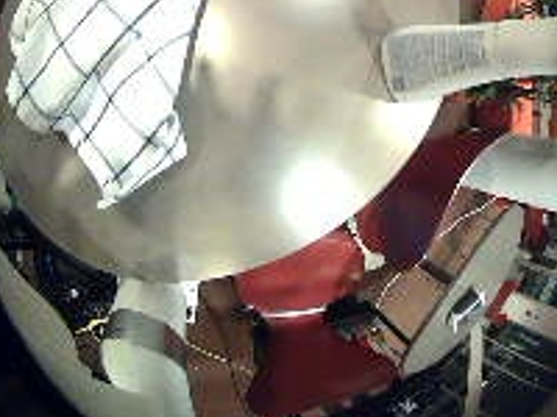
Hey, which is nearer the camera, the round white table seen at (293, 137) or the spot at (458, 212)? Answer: The round white table seen at (293, 137) is the nearer one.
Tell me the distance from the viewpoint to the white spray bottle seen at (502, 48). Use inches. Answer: It's roughly 2.5 inches from the lens.
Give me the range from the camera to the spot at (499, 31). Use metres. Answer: The spot at (499, 31) sits about 0.057 metres away.
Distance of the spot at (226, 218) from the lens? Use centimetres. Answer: Looks like 25.3 centimetres.
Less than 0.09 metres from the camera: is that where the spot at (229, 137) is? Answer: no
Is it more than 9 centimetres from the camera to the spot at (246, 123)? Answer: yes
